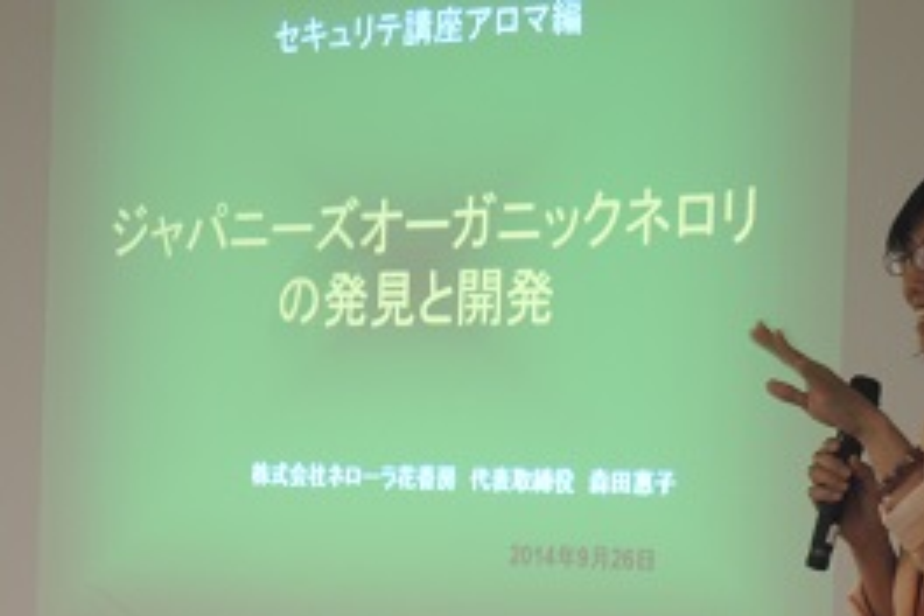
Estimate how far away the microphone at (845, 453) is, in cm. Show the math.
Edge pixels: (869, 375), (817, 571)
Physical size across the line of sight ≈ 22.8 cm
Size in pixels = √((869 − 817)² + (571 − 375)²) = 203 px
Focal length ≈ 3700 px
Distance = focal length × physical size / size in pixels = 3700 × 22.8 / 203 = 415.6 cm
